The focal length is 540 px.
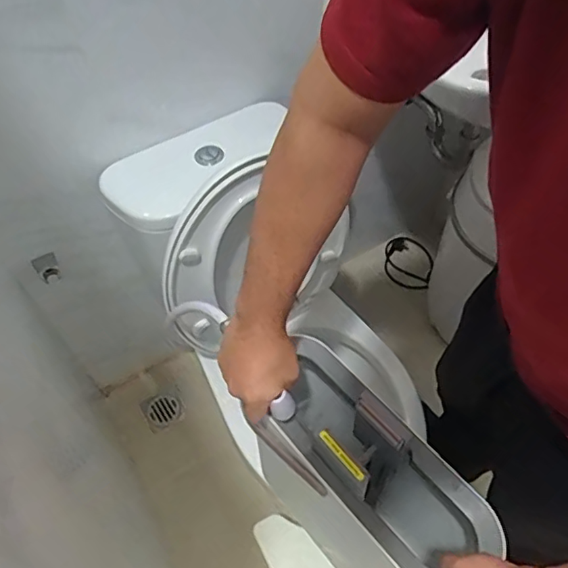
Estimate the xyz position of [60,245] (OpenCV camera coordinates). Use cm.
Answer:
(-39.7, -6.8, 96.2)

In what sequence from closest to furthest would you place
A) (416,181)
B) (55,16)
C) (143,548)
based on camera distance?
(55,16)
(143,548)
(416,181)

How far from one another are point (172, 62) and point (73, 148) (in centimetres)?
22.6

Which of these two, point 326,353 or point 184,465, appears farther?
point 184,465

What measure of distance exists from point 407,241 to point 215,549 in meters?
0.962

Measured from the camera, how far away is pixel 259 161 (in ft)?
2.449

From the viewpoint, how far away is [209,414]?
4.531 feet

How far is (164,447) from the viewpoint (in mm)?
1313

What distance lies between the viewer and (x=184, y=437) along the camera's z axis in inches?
52.75

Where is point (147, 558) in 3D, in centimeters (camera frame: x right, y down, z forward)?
(-29.9, 60.4, 118.9)

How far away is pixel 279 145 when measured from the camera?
476mm

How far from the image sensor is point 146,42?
87.0 centimetres

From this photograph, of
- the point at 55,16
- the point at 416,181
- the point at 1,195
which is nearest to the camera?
the point at 55,16

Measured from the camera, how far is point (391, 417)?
628 millimetres

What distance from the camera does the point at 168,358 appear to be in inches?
54.38

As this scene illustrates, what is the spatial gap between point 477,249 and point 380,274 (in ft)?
1.748

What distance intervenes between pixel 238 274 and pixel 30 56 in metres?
0.434

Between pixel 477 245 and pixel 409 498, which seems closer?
pixel 409 498

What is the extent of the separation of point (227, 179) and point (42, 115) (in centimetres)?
29.7

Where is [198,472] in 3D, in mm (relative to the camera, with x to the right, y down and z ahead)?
(-208, 459, 1315)

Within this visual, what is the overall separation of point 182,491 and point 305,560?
398 mm

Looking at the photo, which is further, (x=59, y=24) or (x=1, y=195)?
(x=1, y=195)

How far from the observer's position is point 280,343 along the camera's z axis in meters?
0.594
